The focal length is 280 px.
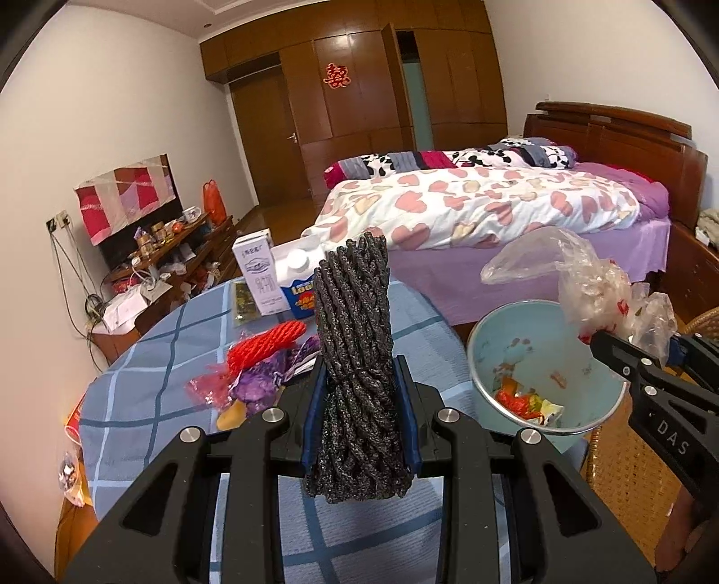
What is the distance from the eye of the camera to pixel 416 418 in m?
0.08

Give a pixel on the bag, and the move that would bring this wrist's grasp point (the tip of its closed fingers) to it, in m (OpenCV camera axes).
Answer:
(580, 287), offset (0.133, -0.040, -0.002)

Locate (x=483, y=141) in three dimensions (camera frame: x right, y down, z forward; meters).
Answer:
(1.606, -2.001, 2.957)

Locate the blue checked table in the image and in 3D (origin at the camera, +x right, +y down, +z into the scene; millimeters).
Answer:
[148, 404], at (-313, 160, 297)

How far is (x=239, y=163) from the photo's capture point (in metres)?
3.39

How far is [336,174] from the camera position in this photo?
5.314 feet

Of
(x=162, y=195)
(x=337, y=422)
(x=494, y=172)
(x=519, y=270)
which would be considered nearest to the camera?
(x=337, y=422)

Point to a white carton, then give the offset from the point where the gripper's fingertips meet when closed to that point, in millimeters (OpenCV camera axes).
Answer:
(260, 278), offset (-150, -60, 273)

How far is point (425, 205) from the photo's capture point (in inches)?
32.80

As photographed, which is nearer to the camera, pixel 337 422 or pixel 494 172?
pixel 337 422

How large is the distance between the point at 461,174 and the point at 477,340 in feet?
3.76

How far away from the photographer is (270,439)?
6.9 centimetres

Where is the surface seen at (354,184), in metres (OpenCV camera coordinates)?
(-0.031, -0.613, 1.451)

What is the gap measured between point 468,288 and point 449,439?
0.89 m

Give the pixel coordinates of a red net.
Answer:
(265,342)

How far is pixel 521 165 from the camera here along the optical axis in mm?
1404

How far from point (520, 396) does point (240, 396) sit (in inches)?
17.71

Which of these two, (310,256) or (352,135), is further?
(352,135)

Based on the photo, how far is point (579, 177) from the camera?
1036 millimetres

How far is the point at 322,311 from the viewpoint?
0.413 feet

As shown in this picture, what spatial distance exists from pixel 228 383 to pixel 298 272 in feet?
0.57

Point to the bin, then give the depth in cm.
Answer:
(530, 350), 38.9 cm
